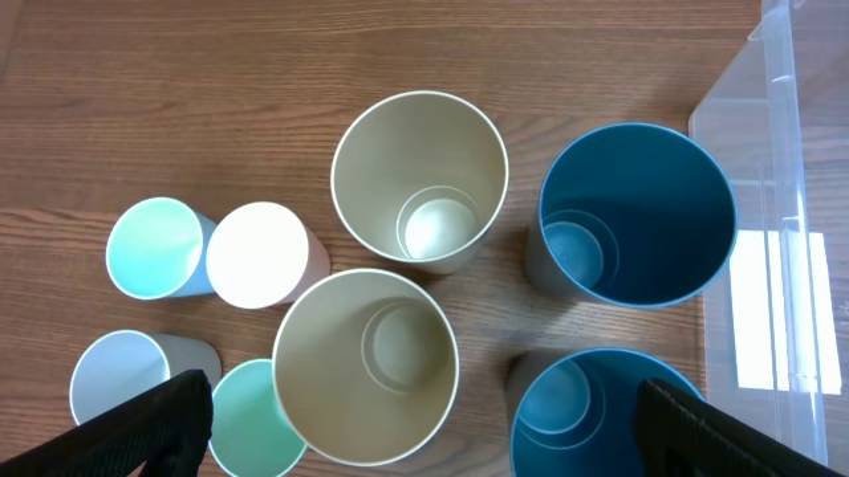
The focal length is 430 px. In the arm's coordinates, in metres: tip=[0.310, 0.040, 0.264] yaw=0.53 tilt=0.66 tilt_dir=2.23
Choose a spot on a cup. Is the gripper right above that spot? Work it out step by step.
Cup: pixel (419, 172)
Where the gripper would land: (457, 345)
Error right in the picture: about -0.025 m
Error up in the picture: about 0.128 m
Picture right, in the arm's axes = (cos(yaw), sin(yaw)) = (cos(0.53), sin(0.53)) = (0.863, 0.506)
Picture up, in the arm's axes = (-sin(yaw), cos(yaw)) = (-0.506, 0.863)
Move = error right * picture right + error up * picture up = -0.025 * (0.863, 0.506) + 0.128 * (-0.506, 0.863) = (-0.086, 0.098) m
New position = tip + move = (0.310, 0.040) + (-0.086, 0.098) = (0.224, 0.138) m
Distance to move = sqrt((-0.086)^2 + 0.098^2) = 0.130 m
Lined up (within 0.02 m)? 0.130 >= 0.02, so no
